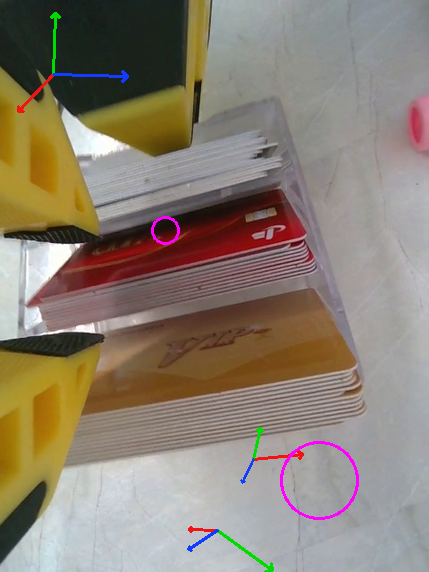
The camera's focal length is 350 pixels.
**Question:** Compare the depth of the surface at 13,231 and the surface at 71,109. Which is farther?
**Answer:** The surface at 71,109

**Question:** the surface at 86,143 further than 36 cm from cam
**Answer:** No

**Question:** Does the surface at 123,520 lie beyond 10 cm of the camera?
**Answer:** Yes

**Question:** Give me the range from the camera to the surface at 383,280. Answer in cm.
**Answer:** 15.2 cm

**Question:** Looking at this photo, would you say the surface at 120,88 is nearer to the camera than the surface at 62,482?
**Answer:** Yes

